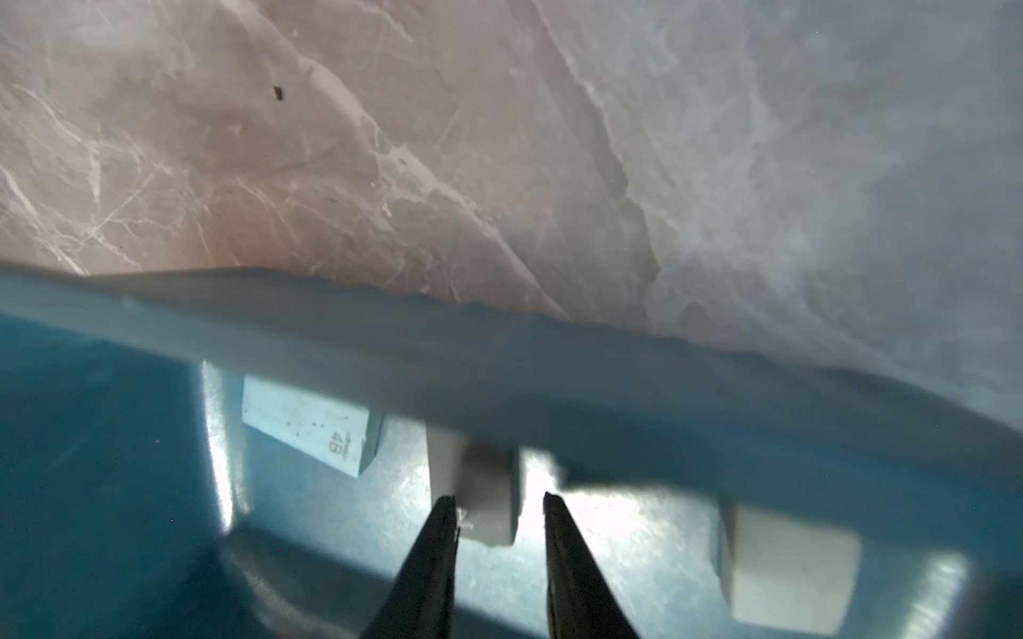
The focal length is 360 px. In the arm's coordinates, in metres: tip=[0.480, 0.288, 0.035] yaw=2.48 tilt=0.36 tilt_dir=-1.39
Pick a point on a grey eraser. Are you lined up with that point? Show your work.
Grey eraser: pixel (486, 491)
Where the gripper would land: (504, 511)
Error right in the picture: about -0.005 m
Error up in the picture: about 0.005 m
Picture right, in the arm's axes = (cos(yaw), sin(yaw)) = (cos(2.48), sin(2.48)) = (-0.789, 0.614)
Picture up, in the arm's axes = (-sin(yaw), cos(yaw)) = (-0.614, -0.789)
Move = error right * picture right + error up * picture up = -0.005 * (-0.789, 0.614) + 0.005 * (-0.614, -0.789) = (0.001, -0.007) m
Target = tip + move = (0.480, 0.288) + (0.001, -0.007) = (0.481, 0.281) m
Length of the move = sqrt(0.001^2 + (-0.007)^2) = 0.007 m
Lined up (within 0.02 m)? 0.007 < 0.02, so yes
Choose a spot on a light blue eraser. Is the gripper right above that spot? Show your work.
Light blue eraser: pixel (310, 427)
Where the gripper would land: (504, 511)
Error right in the picture: about -0.061 m
Error up in the picture: about 0.013 m
Picture right, in the arm's axes = (cos(yaw), sin(yaw)) = (cos(2.48), sin(2.48)) = (-0.789, 0.614)
Picture up, in the arm's axes = (-sin(yaw), cos(yaw)) = (-0.614, -0.789)
Move = error right * picture right + error up * picture up = -0.061 * (-0.789, 0.614) + 0.013 * (-0.614, -0.789) = (0.040, -0.048) m
Target = tip + move = (0.480, 0.288) + (0.040, -0.048) = (0.520, 0.240) m
Length of the move = sqrt(0.040^2 + (-0.048)^2) = 0.062 m
Lined up (within 0.02 m)? 0.062 >= 0.02, so no
